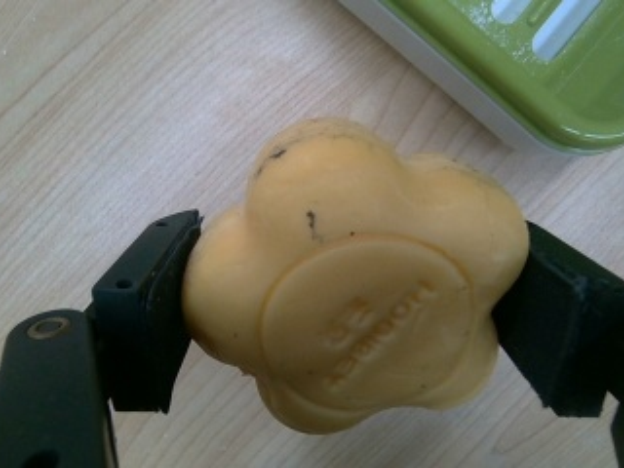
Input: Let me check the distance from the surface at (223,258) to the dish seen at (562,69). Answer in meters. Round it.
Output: 0.12 m
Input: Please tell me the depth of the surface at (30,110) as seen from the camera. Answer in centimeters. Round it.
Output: 14 cm
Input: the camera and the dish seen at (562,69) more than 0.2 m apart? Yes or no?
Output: no
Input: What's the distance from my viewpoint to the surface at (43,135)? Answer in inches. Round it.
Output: 5 in
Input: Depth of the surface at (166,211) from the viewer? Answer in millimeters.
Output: 145 mm
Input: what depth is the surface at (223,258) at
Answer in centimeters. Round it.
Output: 7 cm
